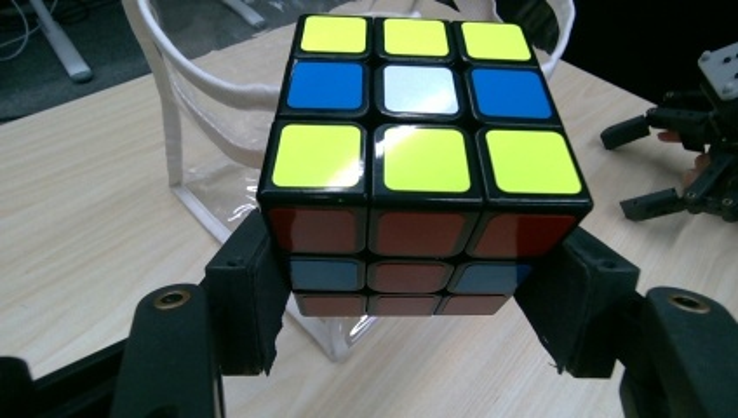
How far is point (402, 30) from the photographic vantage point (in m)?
0.09

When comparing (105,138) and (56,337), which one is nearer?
(56,337)

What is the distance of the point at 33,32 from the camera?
1.57m

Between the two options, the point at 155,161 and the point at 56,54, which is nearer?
the point at 155,161

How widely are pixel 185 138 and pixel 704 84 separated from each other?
450 mm

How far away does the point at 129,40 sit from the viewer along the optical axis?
1.61m

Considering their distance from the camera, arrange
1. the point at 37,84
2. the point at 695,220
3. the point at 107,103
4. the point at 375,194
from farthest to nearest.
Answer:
the point at 37,84, the point at 107,103, the point at 695,220, the point at 375,194

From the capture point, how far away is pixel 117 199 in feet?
1.00

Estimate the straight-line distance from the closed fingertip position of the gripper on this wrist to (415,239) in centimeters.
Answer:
4.2

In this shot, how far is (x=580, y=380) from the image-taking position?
247 millimetres

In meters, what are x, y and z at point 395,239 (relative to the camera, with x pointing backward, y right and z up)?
(-0.071, 0.005, -0.006)

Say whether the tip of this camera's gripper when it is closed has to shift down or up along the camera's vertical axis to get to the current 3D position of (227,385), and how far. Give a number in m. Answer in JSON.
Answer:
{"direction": "down", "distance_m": 0.100}

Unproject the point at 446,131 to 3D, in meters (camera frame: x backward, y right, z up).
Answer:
(-0.071, 0.014, 0.015)

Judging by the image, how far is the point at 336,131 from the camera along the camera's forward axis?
0.07 metres

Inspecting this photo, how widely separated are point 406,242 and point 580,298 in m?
0.03

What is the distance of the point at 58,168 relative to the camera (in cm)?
32.2

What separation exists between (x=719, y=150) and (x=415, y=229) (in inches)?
14.71

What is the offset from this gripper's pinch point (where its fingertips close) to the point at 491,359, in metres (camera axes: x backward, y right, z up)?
(-0.138, 0.072, -0.093)

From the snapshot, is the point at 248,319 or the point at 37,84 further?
the point at 37,84

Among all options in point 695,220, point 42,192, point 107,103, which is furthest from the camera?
point 107,103

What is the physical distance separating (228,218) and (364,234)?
0.837 ft

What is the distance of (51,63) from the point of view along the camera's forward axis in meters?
1.45

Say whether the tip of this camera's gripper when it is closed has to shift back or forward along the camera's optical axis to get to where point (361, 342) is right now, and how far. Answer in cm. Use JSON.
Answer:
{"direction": "forward", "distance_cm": 13.7}

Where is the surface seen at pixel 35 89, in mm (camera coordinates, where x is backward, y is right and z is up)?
(-1353, -1203, 432)

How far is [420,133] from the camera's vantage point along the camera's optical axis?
0.232 ft

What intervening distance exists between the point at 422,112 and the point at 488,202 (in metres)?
0.02

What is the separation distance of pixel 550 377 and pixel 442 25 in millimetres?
244
